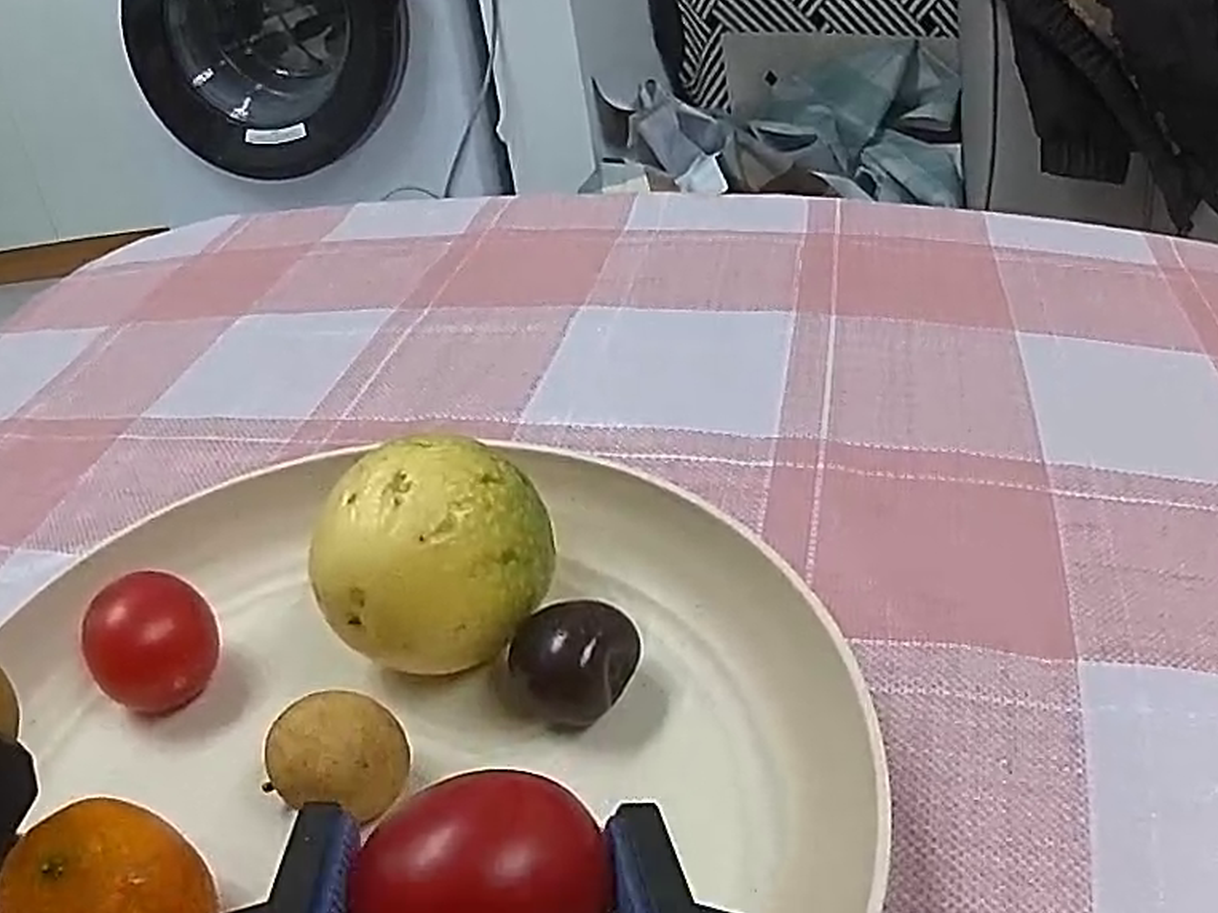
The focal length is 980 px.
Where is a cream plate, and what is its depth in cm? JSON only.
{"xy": [816, 677], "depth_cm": 16.6}
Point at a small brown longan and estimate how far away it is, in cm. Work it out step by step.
Location: (337, 752)
Edge pixels: (267, 735), (411, 770)
Apparent size = √((411 − 267)² + (770 − 735)²) = 148 px
Actual size ≈ 2.7 cm
Distance = focal length × actual size / apparent size = 980 × 2.7 / 148 = 17.9 cm
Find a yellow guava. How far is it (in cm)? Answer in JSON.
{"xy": [433, 553], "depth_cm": 17.8}
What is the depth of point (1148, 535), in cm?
20.2
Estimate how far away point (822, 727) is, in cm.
16.1
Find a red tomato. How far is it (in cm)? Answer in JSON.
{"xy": [481, 880], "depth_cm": 10.5}
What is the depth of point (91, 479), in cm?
31.1
